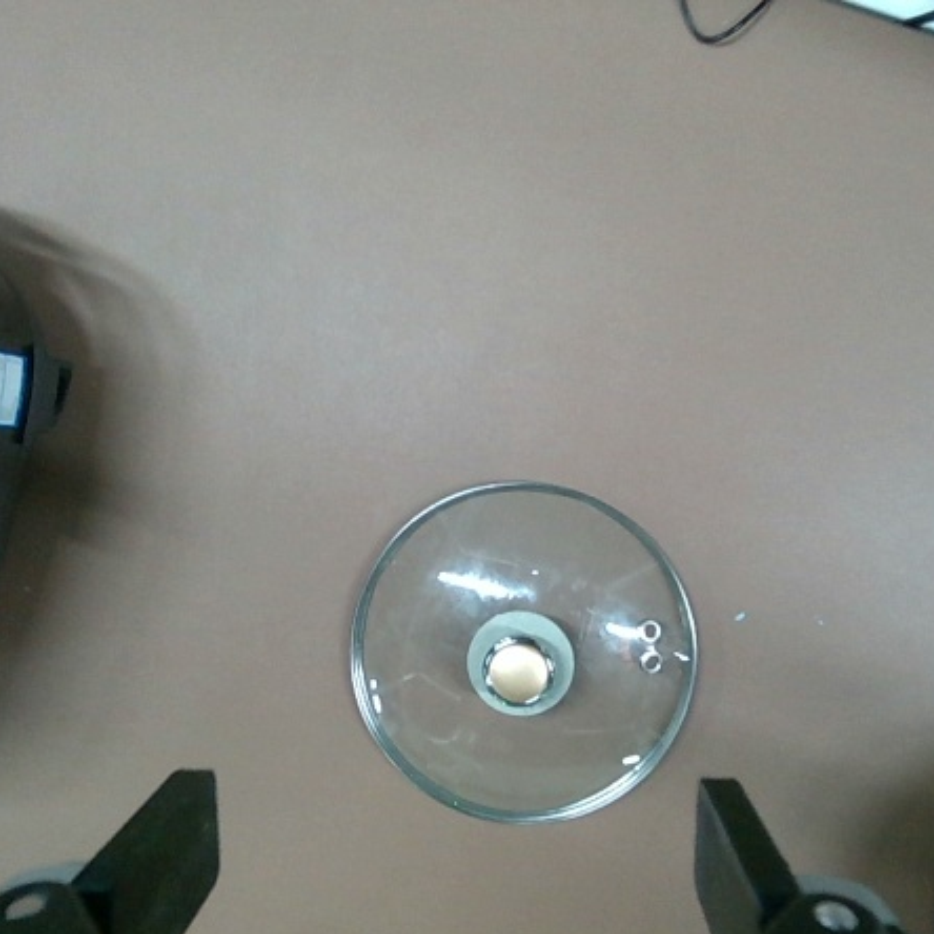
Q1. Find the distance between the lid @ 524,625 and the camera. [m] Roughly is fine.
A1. 0.53 meters or so.

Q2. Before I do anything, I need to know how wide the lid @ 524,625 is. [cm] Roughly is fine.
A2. About 24 centimeters across.

